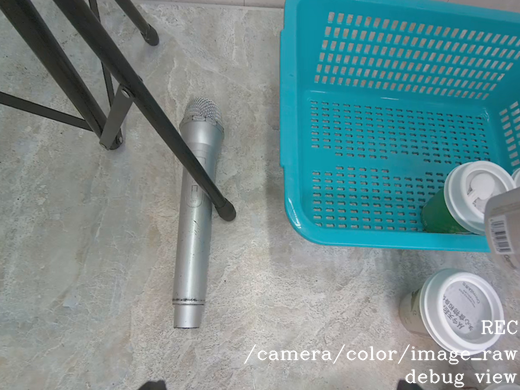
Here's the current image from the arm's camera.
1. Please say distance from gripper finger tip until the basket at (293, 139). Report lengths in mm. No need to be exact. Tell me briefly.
It's 193 millimeters.
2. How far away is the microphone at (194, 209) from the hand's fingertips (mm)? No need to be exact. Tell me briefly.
It's 226 millimeters.
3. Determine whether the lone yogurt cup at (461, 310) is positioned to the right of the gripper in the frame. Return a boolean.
true
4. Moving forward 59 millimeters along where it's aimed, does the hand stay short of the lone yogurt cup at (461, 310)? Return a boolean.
true
